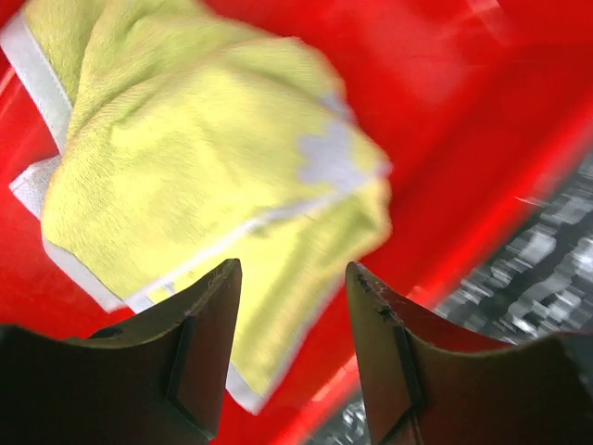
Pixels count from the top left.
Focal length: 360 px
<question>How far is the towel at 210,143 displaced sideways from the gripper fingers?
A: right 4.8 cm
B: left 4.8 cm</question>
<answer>B</answer>
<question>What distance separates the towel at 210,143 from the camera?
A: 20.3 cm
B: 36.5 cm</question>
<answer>A</answer>
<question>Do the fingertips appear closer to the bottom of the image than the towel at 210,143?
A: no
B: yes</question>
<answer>B</answer>
